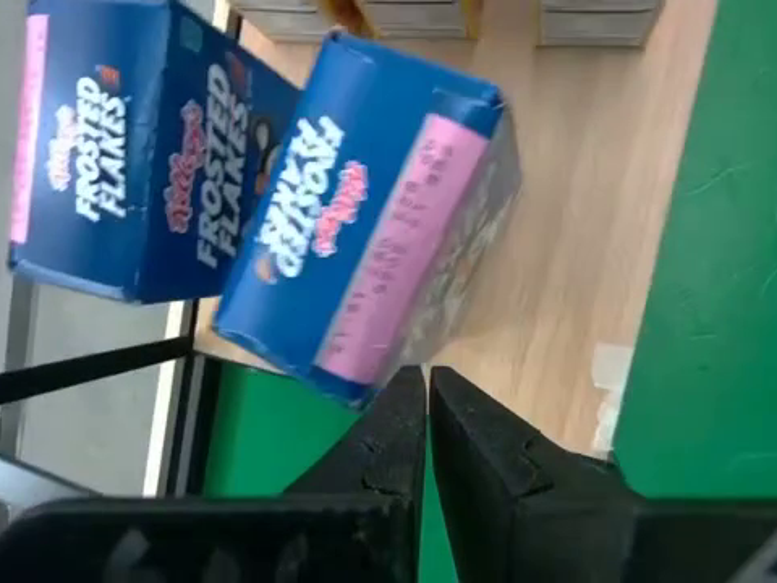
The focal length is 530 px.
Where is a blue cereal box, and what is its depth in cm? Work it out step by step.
Position in the image: (371, 232)
Edge pixels: (311, 380), (441, 66)
Size in pixels = √((441 − 311)² + (380 − 66)²) = 340 px
Real size ≈ 6.7 cm
Depth = focal length × real size ÷ size in pixels = 530 × 6.7 ÷ 340 = 10.4 cm
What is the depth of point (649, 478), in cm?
24.9
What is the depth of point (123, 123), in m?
0.120
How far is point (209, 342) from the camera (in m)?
0.258
